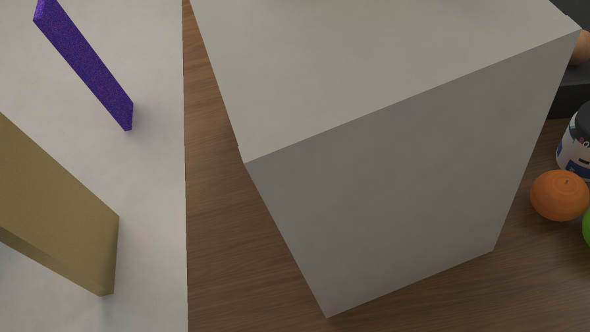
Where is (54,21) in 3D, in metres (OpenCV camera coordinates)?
(-0.814, -0.489, 1.574)

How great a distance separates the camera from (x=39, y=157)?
1363mm

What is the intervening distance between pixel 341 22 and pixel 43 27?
4.915 feet

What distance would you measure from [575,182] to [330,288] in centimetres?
33.4

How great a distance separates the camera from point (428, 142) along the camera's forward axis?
0.351m

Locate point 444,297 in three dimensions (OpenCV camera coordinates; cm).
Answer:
(19.0, 16.7, 59.3)

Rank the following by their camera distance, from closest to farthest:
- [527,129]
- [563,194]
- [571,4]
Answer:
[527,129]
[563,194]
[571,4]

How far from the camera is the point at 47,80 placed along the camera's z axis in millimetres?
2297

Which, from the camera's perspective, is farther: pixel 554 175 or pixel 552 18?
pixel 554 175

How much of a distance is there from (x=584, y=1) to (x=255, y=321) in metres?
0.766

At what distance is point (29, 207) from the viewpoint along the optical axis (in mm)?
1271

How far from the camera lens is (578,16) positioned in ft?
2.603

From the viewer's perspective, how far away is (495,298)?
1.903 ft

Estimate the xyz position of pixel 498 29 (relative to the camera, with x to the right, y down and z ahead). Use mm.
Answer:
(139, -93, 317)

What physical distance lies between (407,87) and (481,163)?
0.468 ft

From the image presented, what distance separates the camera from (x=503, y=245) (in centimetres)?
61.4

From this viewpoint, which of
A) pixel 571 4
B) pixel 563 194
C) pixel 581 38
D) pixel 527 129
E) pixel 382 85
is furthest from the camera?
pixel 571 4

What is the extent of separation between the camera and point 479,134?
1.201ft

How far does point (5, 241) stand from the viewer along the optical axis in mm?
1209

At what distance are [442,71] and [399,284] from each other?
36.3 centimetres

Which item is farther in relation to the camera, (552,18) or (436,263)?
(436,263)

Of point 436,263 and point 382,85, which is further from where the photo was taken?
point 436,263

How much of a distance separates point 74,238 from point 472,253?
124.6 centimetres
